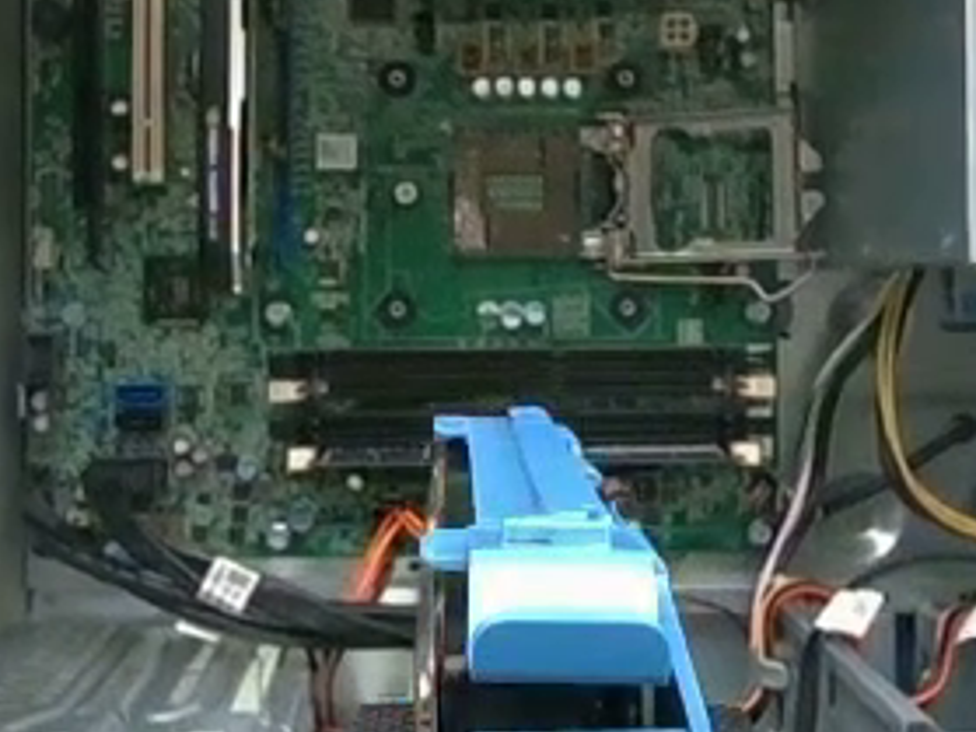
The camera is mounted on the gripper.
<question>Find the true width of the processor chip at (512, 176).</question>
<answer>Something like 4 centimetres.</answer>
